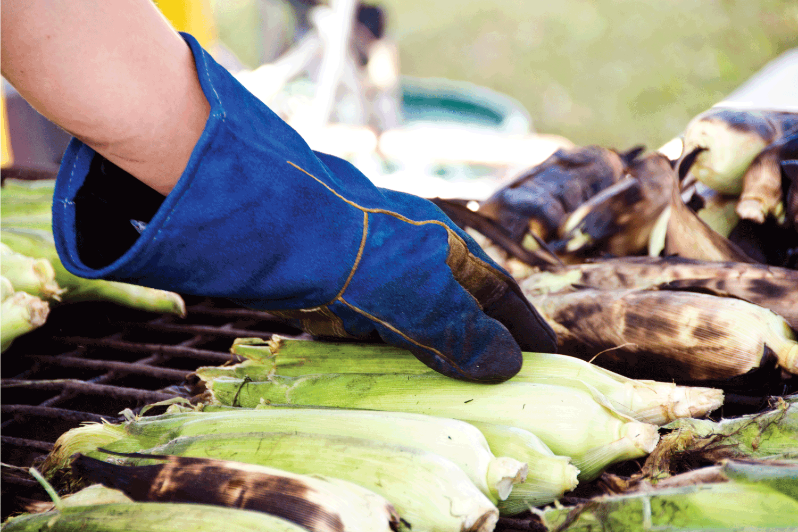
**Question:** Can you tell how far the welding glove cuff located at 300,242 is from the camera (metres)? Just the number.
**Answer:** 0.327

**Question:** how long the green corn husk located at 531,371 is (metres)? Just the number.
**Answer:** 0.296

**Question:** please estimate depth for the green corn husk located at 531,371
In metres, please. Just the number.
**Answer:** 0.382

